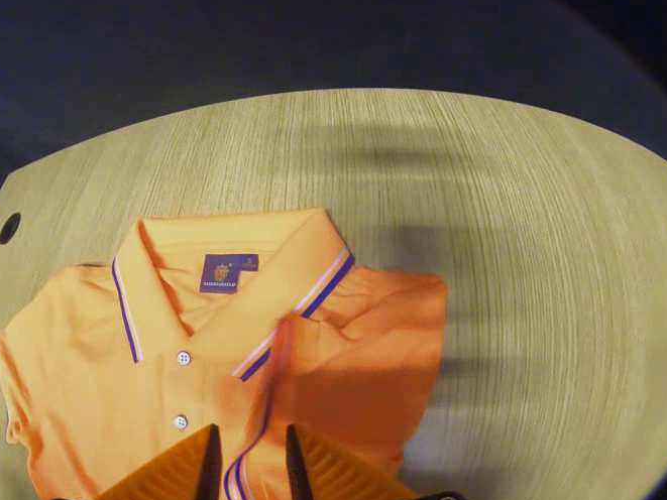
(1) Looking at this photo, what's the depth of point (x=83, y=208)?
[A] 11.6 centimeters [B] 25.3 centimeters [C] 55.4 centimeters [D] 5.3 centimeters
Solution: B
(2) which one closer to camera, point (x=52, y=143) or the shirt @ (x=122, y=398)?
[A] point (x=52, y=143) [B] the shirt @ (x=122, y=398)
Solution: B
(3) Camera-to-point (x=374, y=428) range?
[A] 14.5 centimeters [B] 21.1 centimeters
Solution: A
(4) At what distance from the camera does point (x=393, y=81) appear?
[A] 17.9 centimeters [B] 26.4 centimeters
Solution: B
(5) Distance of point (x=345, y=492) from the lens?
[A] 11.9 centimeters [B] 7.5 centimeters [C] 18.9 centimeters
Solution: B
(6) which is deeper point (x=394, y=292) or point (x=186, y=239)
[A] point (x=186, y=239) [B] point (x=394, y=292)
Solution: A
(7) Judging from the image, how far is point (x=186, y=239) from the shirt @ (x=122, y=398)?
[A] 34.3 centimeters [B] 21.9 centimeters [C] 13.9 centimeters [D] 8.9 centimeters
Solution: C
